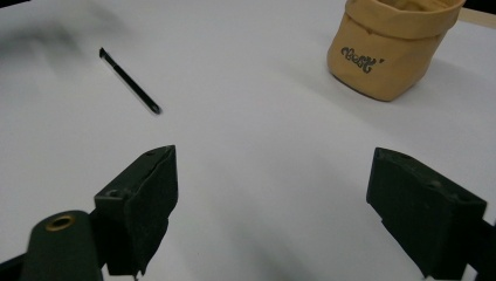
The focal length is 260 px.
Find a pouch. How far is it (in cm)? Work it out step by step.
Location: (391, 46)
Endpoints: (342, 16), (431, 55)
Apparent span = sqrt((431 - 342)^2 + (55 - 16)^2) = 97 px
Actual span ≈ 7.3 cm
Depth = focal length * actual span / apparent span = 260 * 7.3 / 97 = 19.6 cm
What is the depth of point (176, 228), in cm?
16.2
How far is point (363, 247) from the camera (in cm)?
14.3
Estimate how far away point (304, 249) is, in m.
0.145
